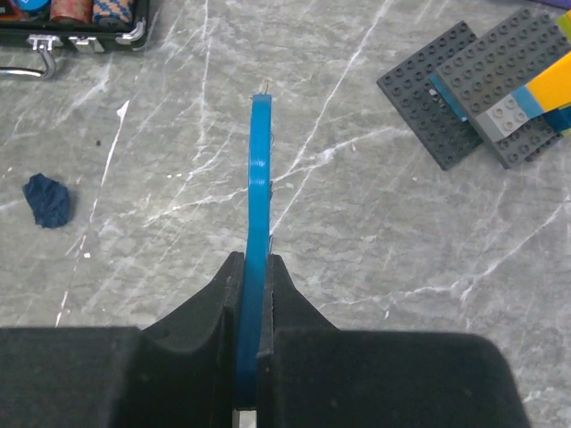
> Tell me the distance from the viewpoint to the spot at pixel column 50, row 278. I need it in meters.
0.402 meters
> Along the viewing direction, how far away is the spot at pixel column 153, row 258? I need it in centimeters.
41.2 centimeters
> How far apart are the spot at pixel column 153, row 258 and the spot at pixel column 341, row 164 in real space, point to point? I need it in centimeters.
23.0 centimeters
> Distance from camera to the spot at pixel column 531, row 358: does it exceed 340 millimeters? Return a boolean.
true
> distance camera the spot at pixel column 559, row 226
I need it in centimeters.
45.0 centimeters
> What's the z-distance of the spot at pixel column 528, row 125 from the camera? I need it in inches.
15.6 inches
